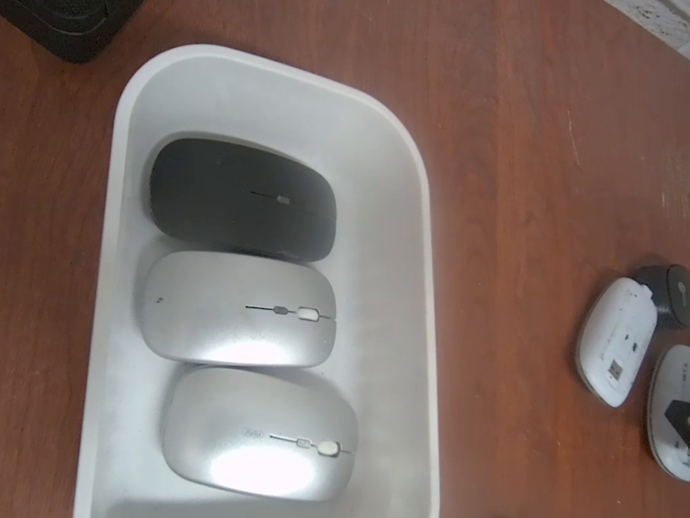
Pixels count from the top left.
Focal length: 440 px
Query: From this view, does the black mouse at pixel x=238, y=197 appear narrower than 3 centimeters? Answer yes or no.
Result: No
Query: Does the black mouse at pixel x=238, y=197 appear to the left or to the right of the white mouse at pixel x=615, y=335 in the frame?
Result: left
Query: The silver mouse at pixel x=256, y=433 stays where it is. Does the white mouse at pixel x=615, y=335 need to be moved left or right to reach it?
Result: left
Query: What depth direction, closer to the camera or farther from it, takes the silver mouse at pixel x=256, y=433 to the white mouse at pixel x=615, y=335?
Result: farther
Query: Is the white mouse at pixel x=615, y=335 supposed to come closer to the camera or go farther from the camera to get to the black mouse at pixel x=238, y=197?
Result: closer
